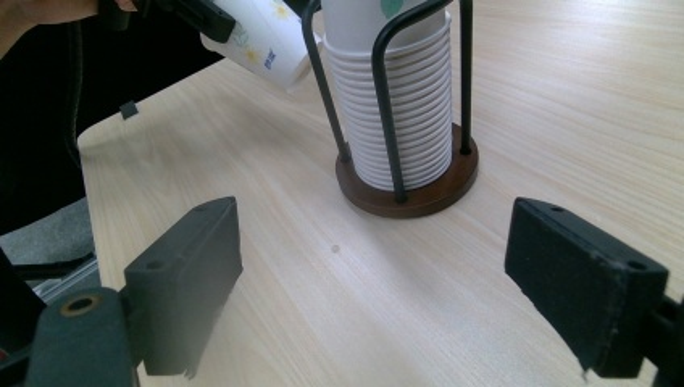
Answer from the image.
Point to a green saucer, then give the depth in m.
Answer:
No green saucer in this image.
Point to the held cup, then give the depth in m.
Answer:
(263, 41), 0.264 metres
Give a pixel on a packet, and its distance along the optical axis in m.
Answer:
Not visible.
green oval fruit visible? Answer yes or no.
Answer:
No.
